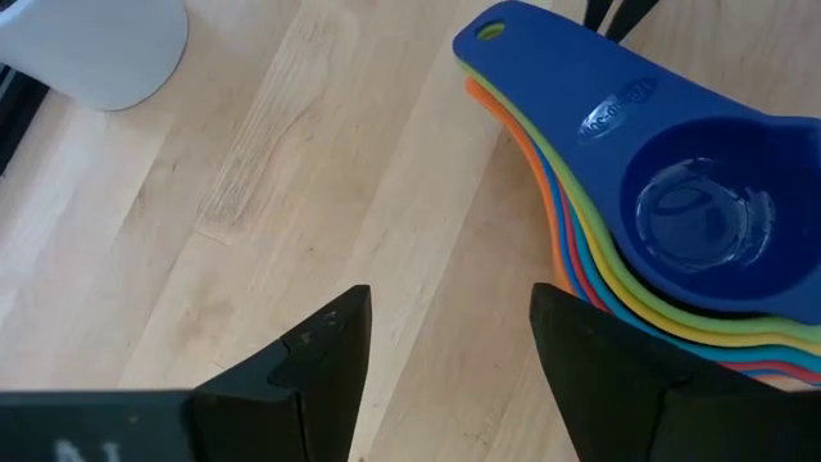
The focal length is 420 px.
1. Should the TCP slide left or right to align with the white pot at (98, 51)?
left
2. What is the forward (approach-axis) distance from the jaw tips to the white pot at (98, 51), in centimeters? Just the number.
14.7
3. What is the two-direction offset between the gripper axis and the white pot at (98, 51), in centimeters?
left: 18.3; up: 7.3
